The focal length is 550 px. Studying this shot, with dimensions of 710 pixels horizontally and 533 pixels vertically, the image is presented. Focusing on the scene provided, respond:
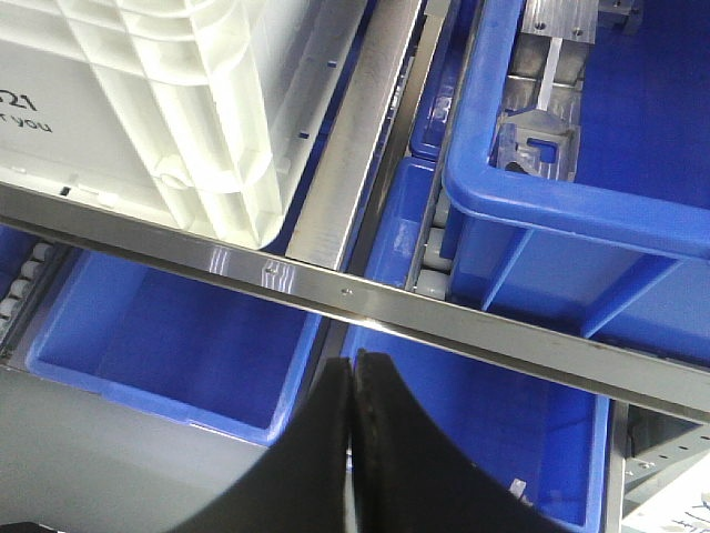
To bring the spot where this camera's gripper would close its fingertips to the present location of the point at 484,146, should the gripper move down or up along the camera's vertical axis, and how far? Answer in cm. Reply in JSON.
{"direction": "up", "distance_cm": 7.3}

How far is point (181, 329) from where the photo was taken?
0.871 meters

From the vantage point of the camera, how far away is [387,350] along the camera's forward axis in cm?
84.1

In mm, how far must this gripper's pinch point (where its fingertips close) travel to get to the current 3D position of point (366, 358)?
9

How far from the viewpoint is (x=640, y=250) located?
23.2 cm

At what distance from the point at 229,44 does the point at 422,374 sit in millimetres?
692

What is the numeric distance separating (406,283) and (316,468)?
0.301 meters

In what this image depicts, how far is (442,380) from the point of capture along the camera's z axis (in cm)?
84.8

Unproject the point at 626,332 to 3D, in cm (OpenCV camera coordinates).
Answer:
(16.7, 5.3, 34.3)

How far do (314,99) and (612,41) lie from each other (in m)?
0.284

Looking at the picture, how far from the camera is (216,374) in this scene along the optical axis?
844 mm

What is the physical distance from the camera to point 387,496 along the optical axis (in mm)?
68

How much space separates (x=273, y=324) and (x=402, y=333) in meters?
0.546

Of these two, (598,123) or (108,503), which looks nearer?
(598,123)

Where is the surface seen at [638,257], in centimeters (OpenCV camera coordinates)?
(12.9, 0.5, 25.5)

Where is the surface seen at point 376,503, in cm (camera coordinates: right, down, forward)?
(0.3, 3.6, 7.8)

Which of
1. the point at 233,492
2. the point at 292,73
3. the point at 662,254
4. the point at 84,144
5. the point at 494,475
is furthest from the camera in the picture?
the point at 494,475

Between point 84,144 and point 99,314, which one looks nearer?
point 84,144

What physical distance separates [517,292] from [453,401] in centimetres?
54.8

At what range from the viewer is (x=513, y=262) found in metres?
0.278

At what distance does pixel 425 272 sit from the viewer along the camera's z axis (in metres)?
0.370

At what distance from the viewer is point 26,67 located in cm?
27.1

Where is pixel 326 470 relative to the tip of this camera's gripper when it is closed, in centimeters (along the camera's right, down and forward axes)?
(-0.4, 0.0, -4.6)

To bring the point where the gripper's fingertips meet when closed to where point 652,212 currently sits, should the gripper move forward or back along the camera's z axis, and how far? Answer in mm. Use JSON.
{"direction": "forward", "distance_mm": 106}

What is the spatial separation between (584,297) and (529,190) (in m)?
0.117

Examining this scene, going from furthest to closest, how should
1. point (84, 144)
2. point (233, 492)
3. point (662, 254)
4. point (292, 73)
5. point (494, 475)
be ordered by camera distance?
point (494, 475), point (292, 73), point (84, 144), point (662, 254), point (233, 492)

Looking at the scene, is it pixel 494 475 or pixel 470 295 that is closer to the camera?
pixel 470 295
